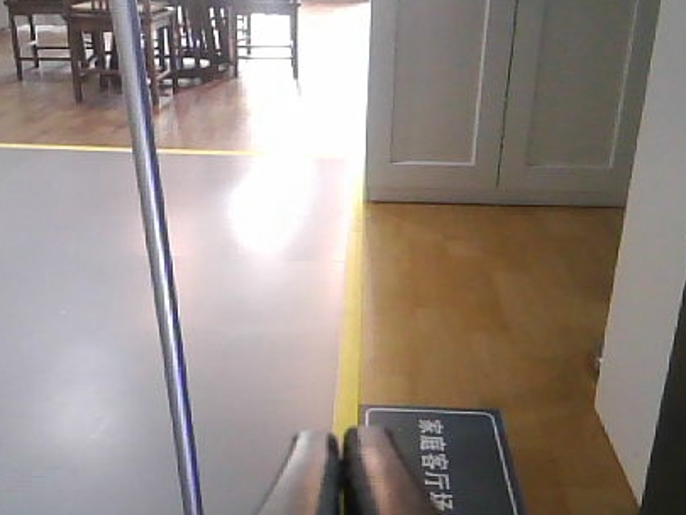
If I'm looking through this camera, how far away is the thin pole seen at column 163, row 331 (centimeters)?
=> Roughly 90.9 cm from the viewpoint.
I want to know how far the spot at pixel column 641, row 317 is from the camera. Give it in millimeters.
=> Around 1511 mm.
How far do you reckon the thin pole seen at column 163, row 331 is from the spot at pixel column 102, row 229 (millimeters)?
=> Straight line: 1880 mm.
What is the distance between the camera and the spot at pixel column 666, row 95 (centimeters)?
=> About 142.8 cm from the camera.
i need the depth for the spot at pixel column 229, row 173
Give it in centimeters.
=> Its depth is about 323.5 cm.
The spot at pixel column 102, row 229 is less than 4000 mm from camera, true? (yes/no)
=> Yes.
